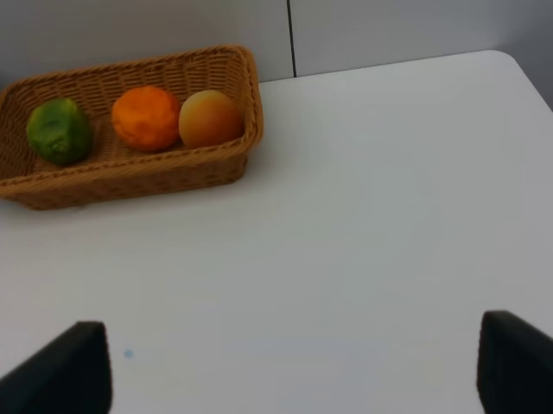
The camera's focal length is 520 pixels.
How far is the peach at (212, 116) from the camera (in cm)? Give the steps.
Actual span ≈ 7.2 cm
Edge pixels: (179, 122), (244, 112)
Span in pixels = √((244 − 179)² + (122 − 112)²) = 66 px
Distance from the camera = focal length × actual span ÷ span in pixels = 520 × 7.2 ÷ 66 = 56.7 cm
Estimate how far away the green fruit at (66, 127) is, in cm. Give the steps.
Actual span ≈ 6.6 cm
Edge pixels: (33, 150), (86, 115)
Span in pixels = √((86 − 33)² + (150 − 115)²) = 64 px
Distance from the camera = focal length × actual span ÷ span in pixels = 520 × 6.6 ÷ 64 = 53.6 cm
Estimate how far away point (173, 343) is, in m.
0.433
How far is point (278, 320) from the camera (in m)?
0.436
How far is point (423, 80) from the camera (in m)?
0.646
